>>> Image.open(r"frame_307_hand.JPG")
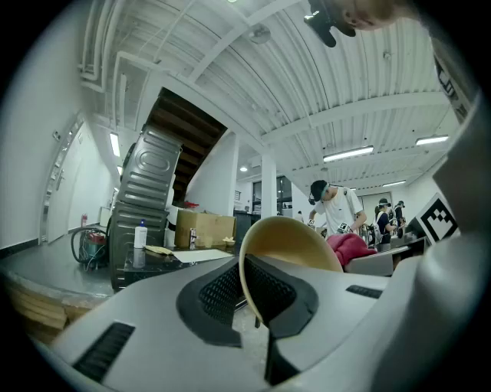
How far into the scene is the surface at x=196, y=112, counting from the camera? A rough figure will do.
Roughly 1.6 m from the viewpoint.
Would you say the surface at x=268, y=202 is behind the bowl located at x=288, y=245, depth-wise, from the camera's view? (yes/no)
yes
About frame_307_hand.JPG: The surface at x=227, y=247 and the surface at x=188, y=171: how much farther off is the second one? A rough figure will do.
1.2 m farther.
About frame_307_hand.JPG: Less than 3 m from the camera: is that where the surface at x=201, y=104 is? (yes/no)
yes
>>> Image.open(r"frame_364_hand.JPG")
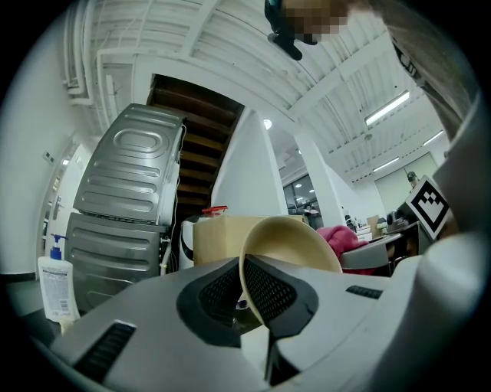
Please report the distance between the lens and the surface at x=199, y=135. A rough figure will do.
Maybe 1.5 m.
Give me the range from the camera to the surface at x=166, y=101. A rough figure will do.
It's roughly 1.1 m from the lens.
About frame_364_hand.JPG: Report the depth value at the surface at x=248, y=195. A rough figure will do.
1.3 m, roughly.
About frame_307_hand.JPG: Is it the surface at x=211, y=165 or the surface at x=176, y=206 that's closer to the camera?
The surface at x=176, y=206 is closest.
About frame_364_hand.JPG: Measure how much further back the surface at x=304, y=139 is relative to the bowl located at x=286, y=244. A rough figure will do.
About 1.5 m.
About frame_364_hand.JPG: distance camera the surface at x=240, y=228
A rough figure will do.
Roughly 0.4 m.
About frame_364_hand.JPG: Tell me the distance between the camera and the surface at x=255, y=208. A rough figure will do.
It's roughly 1.1 m from the lens.
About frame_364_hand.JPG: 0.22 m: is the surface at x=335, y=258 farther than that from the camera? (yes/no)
no
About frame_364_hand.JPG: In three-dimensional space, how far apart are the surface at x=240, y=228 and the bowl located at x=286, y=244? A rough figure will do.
They're about 0.3 m apart.
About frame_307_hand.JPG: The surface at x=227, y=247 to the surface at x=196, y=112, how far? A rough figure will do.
That's roughly 2.0 m.
